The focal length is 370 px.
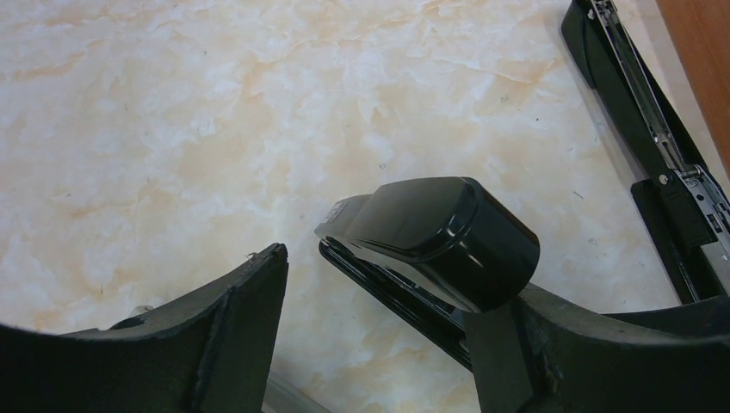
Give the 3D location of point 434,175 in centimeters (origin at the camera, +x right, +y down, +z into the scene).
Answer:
(4.2, -2.1, 24.9)

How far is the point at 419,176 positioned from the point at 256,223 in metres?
0.113

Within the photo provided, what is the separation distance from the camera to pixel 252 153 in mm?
261

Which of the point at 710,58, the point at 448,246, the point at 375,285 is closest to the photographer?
the point at 448,246

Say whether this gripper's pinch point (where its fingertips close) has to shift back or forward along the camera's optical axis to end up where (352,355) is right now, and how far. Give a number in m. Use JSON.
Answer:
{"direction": "forward", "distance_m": 0.069}

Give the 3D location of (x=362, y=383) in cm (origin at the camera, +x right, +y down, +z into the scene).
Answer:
(-0.5, 10.2, 21.3)

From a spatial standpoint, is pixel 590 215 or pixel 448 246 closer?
pixel 448 246

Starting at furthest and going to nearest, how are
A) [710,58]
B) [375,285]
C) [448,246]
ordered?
[710,58]
[375,285]
[448,246]

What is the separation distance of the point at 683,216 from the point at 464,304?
0.194 metres

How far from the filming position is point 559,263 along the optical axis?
0.227 meters

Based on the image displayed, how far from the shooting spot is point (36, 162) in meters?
0.269

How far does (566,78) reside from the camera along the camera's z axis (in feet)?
0.871

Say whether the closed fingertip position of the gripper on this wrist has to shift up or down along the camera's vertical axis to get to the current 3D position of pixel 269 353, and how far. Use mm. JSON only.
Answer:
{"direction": "down", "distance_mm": 30}

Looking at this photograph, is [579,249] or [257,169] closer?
[579,249]

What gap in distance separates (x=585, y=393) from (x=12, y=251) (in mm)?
336

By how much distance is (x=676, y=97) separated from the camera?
0.257 metres

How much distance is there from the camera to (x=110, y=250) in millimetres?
245

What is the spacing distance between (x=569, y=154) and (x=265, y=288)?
0.721 feet

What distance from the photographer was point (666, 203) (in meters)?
0.220

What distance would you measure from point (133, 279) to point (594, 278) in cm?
28.9

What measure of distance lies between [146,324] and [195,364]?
12 millimetres

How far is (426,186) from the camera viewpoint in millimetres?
116

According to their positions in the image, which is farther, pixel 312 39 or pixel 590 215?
pixel 312 39

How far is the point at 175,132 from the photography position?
0.270 metres

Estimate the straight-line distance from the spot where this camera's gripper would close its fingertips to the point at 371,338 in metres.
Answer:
0.092

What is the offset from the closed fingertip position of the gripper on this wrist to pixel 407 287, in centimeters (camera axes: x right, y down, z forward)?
(2.1, 2.8, 6.6)

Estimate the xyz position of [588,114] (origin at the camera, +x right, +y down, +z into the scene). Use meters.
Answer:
(0.151, -0.064, 0.256)
